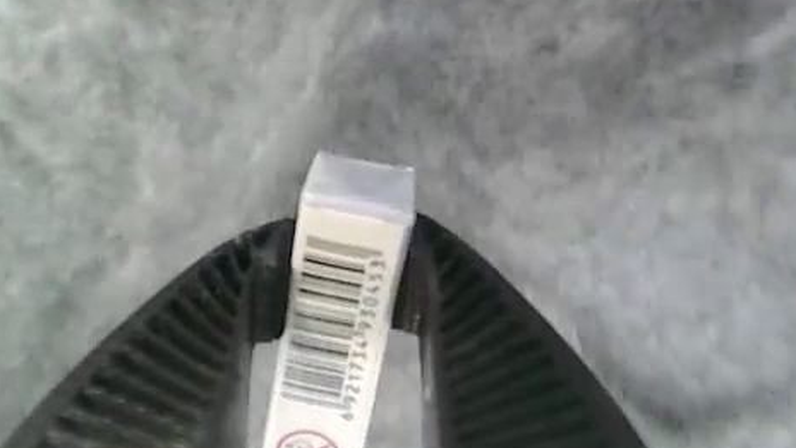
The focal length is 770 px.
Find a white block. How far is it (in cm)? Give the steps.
Position in the image: (343, 357)
Edges: (282, 335), (383, 353)
Size in pixels = sqrt((383 - 282)^2 + (353 - 335)^2) = 103 px
Real size ≈ 1.6 cm
Distance from the camera = focal length * real size / size in pixels = 770 * 1.6 / 103 = 12.0 cm
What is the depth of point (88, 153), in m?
0.145
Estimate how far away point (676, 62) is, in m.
0.137
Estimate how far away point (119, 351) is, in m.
0.096
